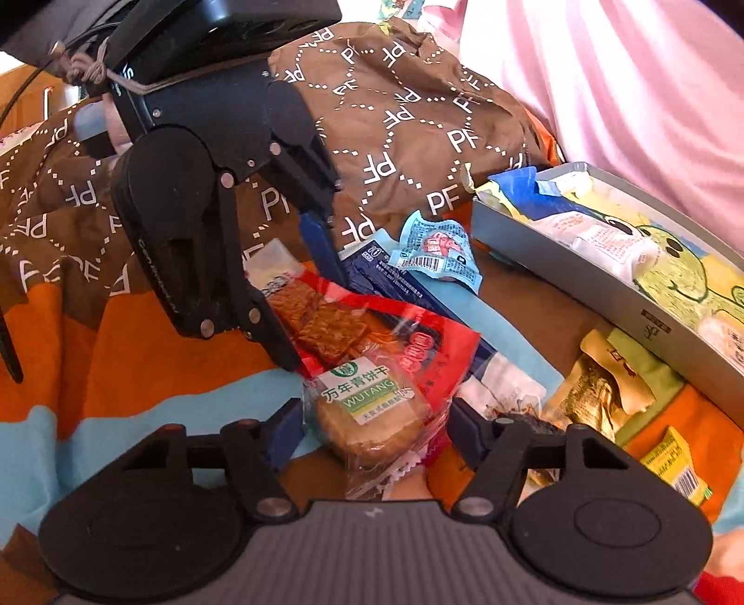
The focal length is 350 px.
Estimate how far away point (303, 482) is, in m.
0.12
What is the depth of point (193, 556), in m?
0.04
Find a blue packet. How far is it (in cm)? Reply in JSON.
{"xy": [437, 251], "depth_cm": 23.9}
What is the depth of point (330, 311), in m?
0.20
